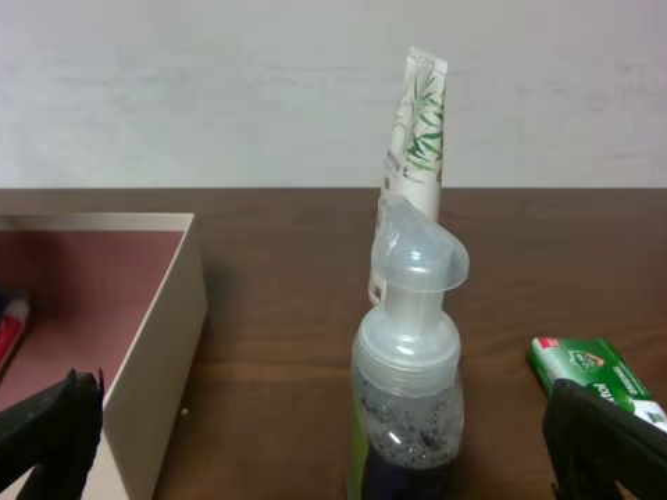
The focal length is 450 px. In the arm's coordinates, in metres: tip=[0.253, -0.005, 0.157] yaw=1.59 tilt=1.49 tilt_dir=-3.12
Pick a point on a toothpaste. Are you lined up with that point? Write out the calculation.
Toothpaste: at (580, 360)
Going straight down, the gripper lands: below the image
Error right in the image ≈ 0.169 m
Error up in the image ≈ 0.162 m
Image right, in the arm's axes = (cos(yaw), sin(yaw)) = (cos(1.59), sin(1.59)) = (-0.019, 1.000)
Image up, in the arm's axes = (-sin(yaw), cos(yaw)) = (-1.000, -0.019)
Move = error right * image right + error up * image up = 0.169 * (-0.019, 1.000) + 0.162 * (-1.000, -0.019) = (-0.165, 0.166) m
Goal = tip + move = (0.253, -0.005) + (-0.165, 0.166) = (0.088, 0.161) m
Length of the move = sqrt((-0.165)^2 + 0.166^2) = 0.234 m
Lined up (within 0.02 m)? 0.234 >= 0.02, so no
